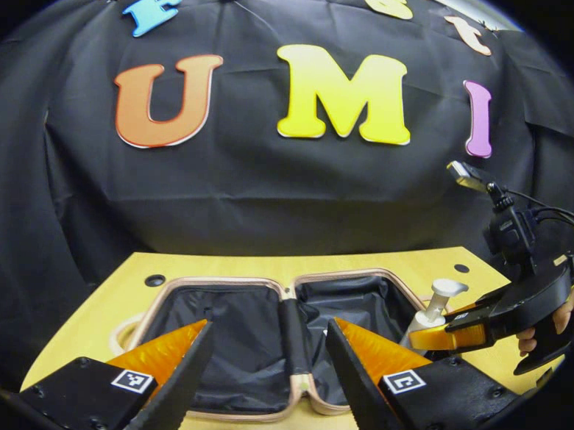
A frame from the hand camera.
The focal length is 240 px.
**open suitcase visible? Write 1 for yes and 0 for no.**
1

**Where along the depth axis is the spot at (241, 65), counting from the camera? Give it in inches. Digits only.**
17.2

